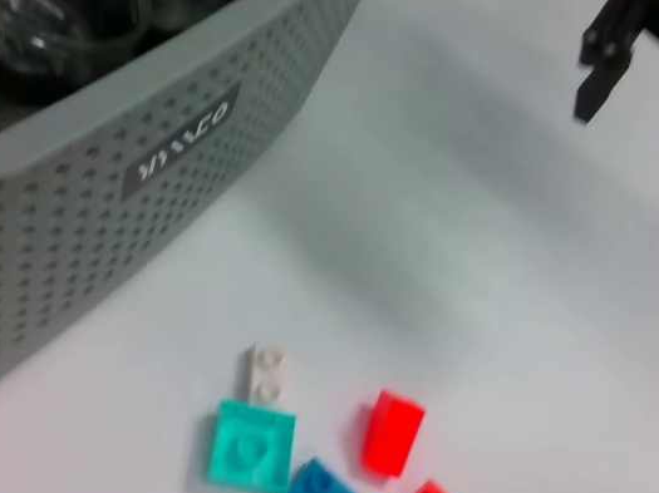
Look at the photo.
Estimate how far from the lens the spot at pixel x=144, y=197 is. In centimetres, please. 26.1
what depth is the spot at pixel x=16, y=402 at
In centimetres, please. 29.0
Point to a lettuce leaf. Not in this picture
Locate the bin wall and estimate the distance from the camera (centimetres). x=96, y=218, 23.9 cm
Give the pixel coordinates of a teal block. x=251, y=444
